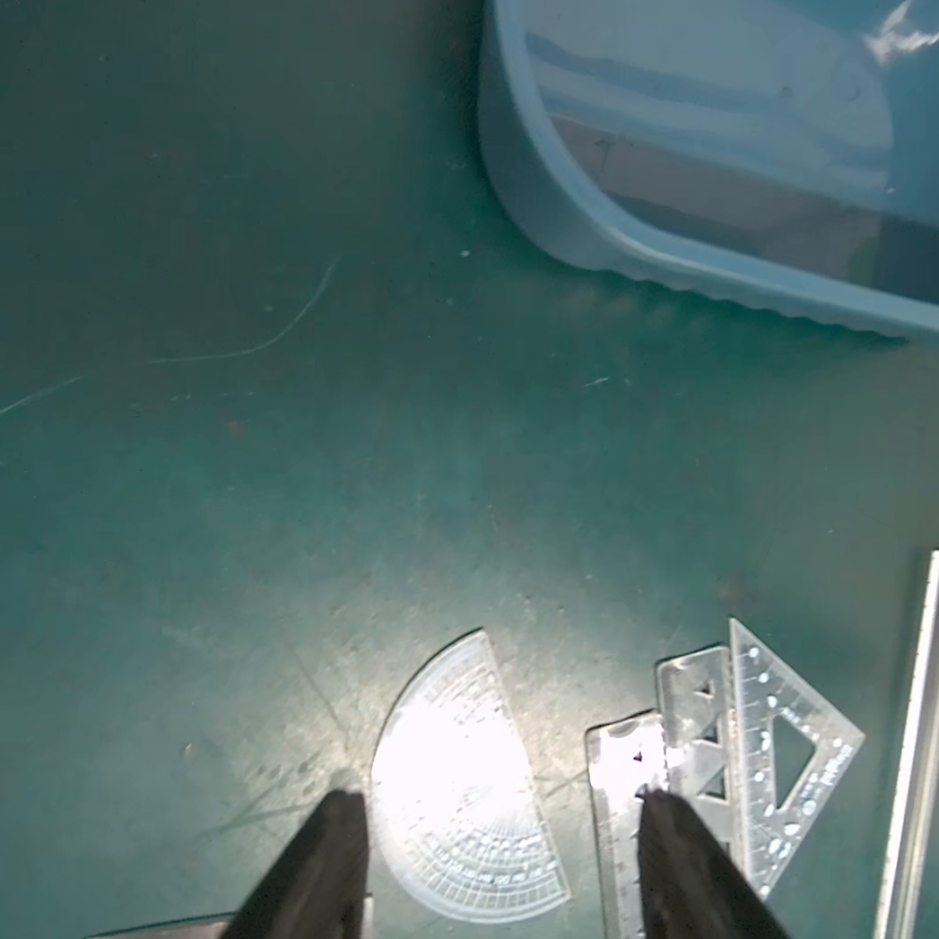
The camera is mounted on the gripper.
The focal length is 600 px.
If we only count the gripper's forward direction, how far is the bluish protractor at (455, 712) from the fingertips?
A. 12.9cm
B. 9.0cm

B

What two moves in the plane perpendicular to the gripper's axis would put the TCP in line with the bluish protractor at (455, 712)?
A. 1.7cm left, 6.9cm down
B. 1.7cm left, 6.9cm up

A

